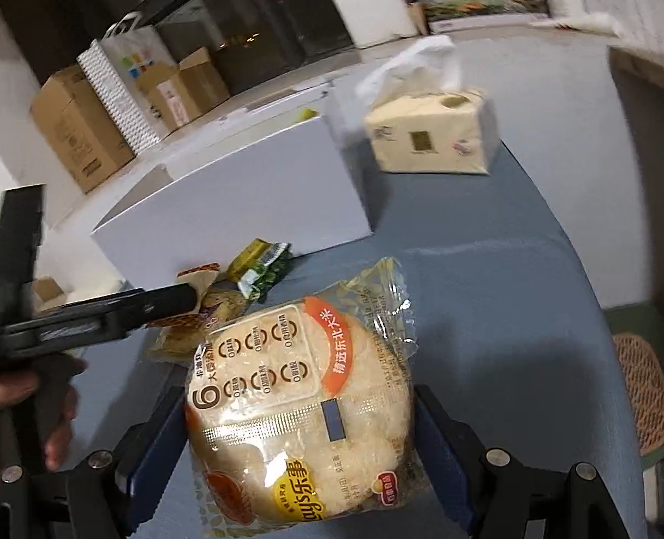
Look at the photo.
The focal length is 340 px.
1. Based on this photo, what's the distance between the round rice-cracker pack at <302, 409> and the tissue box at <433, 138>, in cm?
Approximately 31.6 cm.
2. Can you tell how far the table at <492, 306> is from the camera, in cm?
I'd estimate 20.4 cm.
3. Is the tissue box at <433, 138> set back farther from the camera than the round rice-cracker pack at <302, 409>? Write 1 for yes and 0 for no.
1
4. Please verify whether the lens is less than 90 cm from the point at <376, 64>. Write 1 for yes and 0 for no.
1
